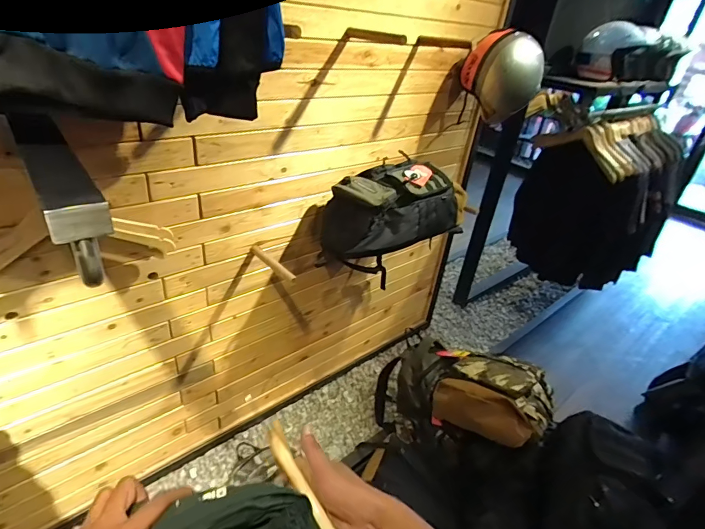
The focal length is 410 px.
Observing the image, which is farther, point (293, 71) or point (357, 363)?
point (357, 363)

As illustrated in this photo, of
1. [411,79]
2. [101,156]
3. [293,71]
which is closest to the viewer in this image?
[101,156]

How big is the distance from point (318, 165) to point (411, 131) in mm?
410

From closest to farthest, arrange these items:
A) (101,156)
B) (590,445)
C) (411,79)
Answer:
(101,156) → (590,445) → (411,79)

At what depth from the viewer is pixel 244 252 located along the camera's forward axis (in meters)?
1.216

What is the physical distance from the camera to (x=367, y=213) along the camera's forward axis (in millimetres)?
1148

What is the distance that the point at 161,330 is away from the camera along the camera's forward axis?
1.152m

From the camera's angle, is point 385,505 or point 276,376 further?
point 276,376

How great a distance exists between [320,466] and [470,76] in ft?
4.540

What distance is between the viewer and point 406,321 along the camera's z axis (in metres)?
2.045

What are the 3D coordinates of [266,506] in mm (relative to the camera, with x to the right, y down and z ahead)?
(-92, 259, 439)

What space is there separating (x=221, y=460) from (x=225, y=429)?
4.09 inches

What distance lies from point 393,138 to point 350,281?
1.902ft

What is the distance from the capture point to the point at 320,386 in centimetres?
181.5

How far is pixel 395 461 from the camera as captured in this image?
1444 mm

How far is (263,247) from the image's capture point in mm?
1261

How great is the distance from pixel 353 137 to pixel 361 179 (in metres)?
0.159

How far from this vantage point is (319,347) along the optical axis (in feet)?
5.604

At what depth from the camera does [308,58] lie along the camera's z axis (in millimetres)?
1070

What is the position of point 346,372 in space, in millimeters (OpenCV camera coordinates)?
(-28, 496, 1891)

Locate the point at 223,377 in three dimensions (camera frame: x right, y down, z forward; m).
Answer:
(-0.439, 0.382, 1.391)

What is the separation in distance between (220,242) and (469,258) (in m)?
1.600

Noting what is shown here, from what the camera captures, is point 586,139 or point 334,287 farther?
point 586,139
